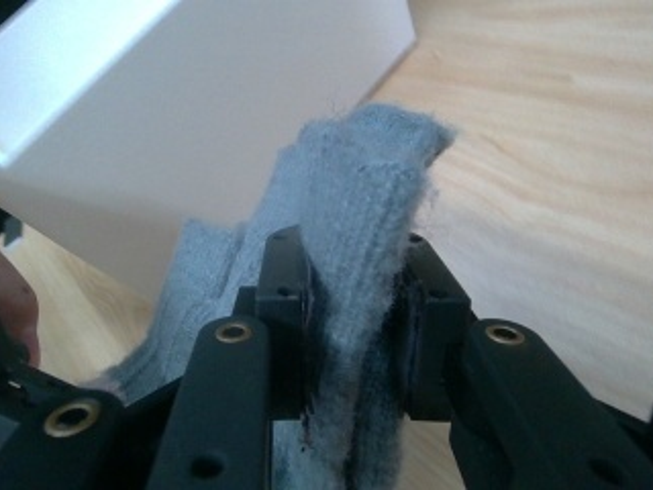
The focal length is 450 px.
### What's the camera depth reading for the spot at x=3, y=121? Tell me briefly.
340 mm from the camera.

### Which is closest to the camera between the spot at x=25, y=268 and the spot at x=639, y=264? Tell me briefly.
The nearer one is the spot at x=639, y=264.

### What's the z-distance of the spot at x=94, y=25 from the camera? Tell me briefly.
363 mm or so.

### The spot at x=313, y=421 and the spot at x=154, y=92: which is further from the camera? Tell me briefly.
That's the spot at x=154, y=92.

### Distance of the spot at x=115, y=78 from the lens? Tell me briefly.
203 mm or so.

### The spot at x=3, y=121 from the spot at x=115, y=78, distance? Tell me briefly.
About 213 mm, straight-line.

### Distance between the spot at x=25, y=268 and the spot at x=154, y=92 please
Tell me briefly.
It comes to 277 mm.

